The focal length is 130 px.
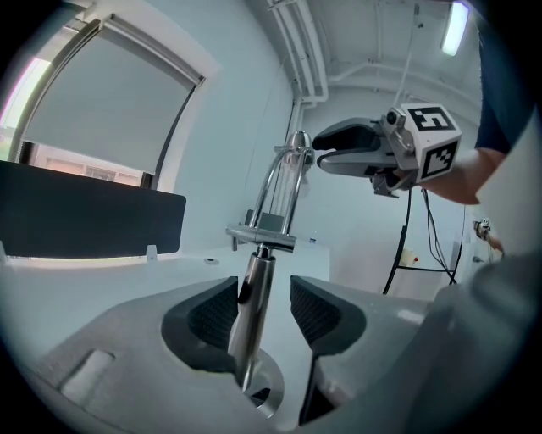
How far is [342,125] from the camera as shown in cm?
16.2

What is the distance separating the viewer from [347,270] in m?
1.368

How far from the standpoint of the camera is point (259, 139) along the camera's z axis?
0.964m

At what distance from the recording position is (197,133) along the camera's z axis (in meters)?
0.505

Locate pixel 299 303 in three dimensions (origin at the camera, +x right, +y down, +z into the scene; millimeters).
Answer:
(21, 63, 80)

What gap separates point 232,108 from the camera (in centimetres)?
64.0

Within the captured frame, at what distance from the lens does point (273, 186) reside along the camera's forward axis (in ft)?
4.571

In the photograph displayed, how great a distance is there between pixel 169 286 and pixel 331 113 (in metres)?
2.482

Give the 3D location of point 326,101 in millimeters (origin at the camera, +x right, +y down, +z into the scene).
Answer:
(925, -1862, 1566)

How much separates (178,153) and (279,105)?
4.094 ft

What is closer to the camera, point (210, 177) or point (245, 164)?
point (210, 177)

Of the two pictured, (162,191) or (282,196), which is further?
(282,196)

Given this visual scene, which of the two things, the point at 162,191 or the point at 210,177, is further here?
the point at 210,177

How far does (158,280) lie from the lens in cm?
28.9

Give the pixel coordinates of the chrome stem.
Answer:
[252, 314]

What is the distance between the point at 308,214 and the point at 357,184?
0.733m

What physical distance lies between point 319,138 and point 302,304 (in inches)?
8.03

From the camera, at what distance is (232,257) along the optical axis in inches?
25.40
